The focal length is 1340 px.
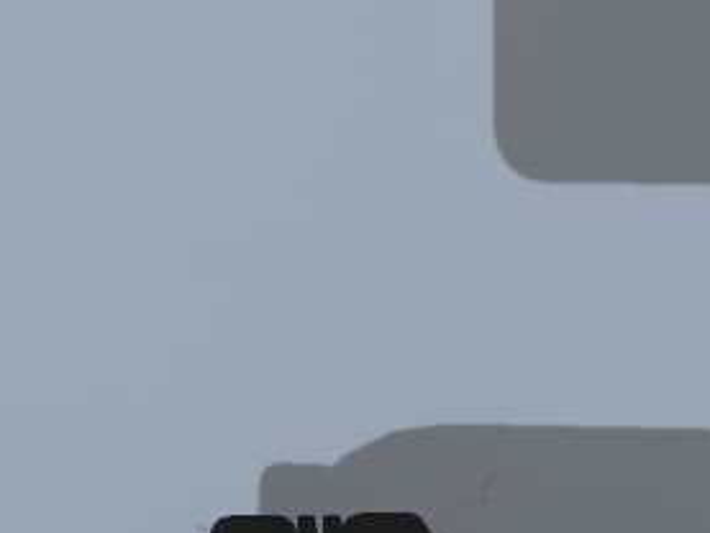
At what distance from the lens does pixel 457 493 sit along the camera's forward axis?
15.2cm

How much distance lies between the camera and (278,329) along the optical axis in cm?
15.3

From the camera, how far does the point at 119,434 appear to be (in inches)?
6.03

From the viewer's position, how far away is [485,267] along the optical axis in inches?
5.99

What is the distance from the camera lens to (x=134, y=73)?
0.154 metres

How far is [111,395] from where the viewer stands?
153 millimetres

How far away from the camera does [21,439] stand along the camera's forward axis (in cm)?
15.4

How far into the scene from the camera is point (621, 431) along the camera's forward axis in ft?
0.497

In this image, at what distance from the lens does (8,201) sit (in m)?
0.154
